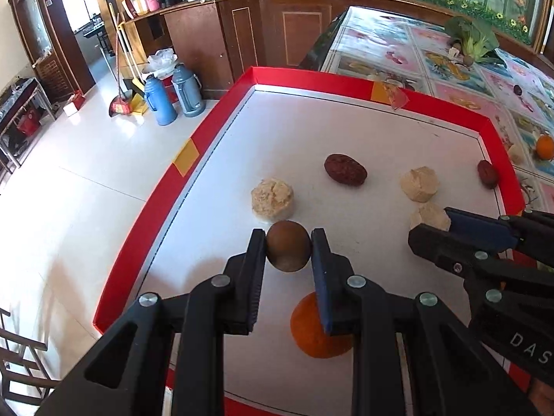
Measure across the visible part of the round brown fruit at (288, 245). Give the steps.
True size ≈ 2.5 cm
Edge pixels: (288, 220), (288, 272)
Apparent size = 272 - 220 = 52 px
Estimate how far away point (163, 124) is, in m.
1.416
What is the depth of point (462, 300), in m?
0.099
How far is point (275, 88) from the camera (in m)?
0.228
